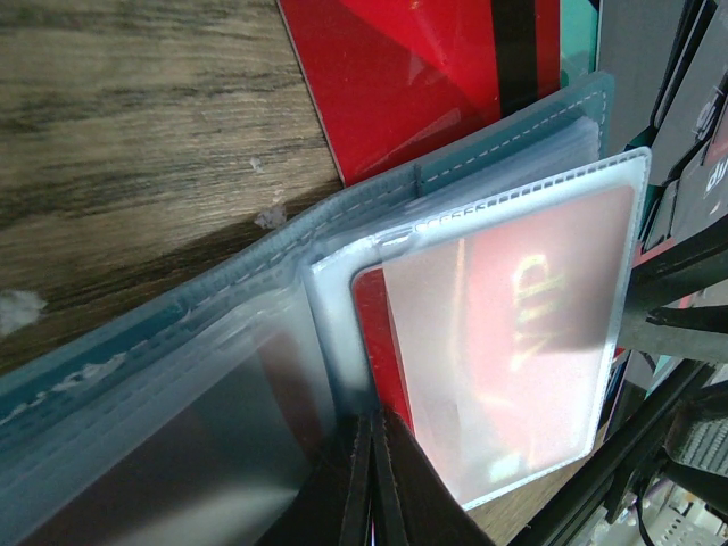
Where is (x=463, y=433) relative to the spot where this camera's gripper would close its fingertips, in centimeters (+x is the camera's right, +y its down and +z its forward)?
(2.1, 0.2, 0.8)

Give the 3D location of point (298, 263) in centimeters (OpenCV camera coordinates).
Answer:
(-1.1, -0.2, 6.9)

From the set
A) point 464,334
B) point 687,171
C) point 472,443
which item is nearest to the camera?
point 464,334

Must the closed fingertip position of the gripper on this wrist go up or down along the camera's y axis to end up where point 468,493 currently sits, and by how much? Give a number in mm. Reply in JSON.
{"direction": "down", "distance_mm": 24}

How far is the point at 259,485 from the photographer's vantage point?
7.9cm

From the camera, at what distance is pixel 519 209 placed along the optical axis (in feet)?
0.247

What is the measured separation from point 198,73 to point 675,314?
127mm

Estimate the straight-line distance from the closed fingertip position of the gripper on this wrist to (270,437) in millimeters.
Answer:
27

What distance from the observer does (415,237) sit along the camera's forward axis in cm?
7.1

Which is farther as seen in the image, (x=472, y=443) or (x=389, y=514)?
(x=472, y=443)

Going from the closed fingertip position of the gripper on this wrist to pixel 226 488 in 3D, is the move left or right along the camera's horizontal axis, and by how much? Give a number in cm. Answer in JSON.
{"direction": "left", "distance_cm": 2.4}

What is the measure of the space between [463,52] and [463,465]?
3.65 inches

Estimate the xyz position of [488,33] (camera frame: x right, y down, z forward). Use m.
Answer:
(0.021, -0.043, 0.078)

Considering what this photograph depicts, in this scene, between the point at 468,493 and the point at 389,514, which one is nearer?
the point at 389,514

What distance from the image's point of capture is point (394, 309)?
7.7 cm

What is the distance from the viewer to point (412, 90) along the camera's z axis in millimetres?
72

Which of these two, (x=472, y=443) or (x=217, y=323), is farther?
(x=472, y=443)

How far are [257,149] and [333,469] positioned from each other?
4.8 centimetres

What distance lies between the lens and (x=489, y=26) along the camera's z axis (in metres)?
0.077

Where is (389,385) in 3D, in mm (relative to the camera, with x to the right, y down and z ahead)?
(4, 21, 86)

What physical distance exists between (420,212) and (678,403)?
0.431m

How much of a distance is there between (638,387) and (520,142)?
246 millimetres

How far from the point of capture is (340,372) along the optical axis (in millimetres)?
80

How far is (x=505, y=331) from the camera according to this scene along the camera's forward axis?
90 millimetres

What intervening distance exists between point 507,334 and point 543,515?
24.3 centimetres

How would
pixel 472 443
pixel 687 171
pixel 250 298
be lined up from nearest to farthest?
pixel 250 298 < pixel 472 443 < pixel 687 171

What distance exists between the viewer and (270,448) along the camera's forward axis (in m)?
0.077
